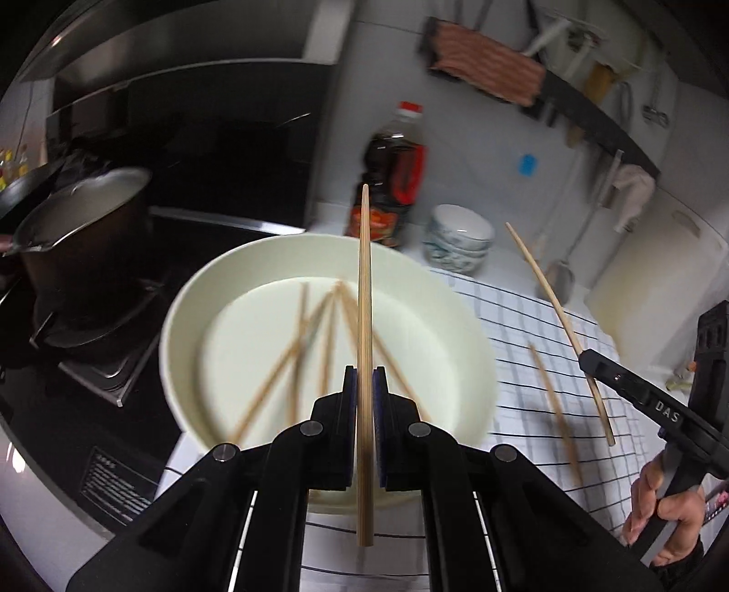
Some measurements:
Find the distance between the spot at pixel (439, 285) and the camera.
12in

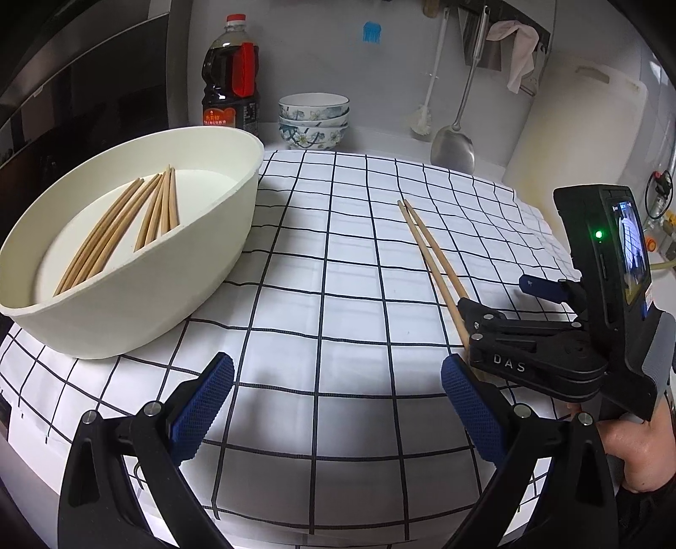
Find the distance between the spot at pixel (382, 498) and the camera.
4in

